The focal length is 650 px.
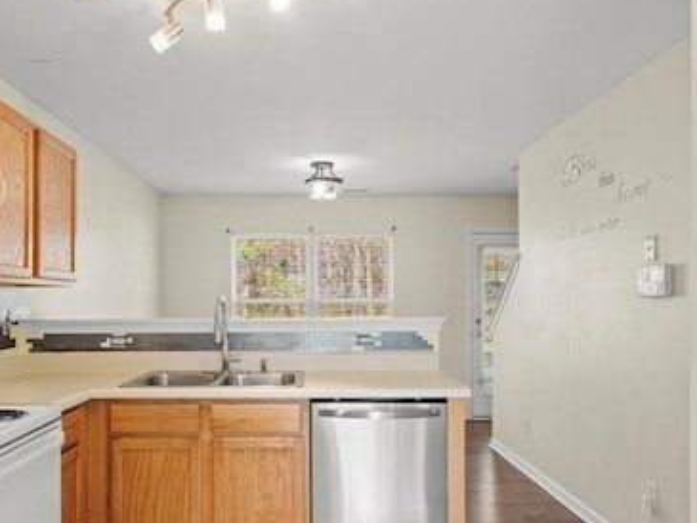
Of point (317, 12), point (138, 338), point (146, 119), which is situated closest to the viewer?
point (317, 12)

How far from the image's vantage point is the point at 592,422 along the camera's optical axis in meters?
3.69

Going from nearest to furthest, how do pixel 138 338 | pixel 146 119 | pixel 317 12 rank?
pixel 317 12
pixel 138 338
pixel 146 119

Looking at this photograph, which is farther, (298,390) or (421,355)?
(421,355)

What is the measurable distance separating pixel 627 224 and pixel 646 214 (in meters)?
0.19

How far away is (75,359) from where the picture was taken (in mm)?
3386

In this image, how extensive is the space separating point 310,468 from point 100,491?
36.1 inches

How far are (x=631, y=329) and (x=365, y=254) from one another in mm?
4103

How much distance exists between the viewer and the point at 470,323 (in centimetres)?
710

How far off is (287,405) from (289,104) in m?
1.80

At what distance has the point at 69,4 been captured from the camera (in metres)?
2.45

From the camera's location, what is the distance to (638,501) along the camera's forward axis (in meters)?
3.19

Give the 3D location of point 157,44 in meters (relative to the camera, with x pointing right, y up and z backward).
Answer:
(-0.67, 0.76, -2.28)

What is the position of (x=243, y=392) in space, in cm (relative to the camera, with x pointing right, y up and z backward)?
(-46, -57, -280)

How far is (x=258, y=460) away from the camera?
9.20 feet

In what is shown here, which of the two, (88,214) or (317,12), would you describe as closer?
(317,12)

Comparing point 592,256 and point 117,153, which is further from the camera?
point 117,153

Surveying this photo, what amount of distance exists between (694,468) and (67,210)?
10.0 feet

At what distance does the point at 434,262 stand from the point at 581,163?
3306mm

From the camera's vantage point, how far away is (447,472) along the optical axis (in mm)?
2826

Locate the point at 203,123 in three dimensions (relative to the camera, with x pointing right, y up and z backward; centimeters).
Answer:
(-93, 88, -415)

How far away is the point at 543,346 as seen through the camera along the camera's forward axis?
14.8 ft

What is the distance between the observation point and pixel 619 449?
3380mm
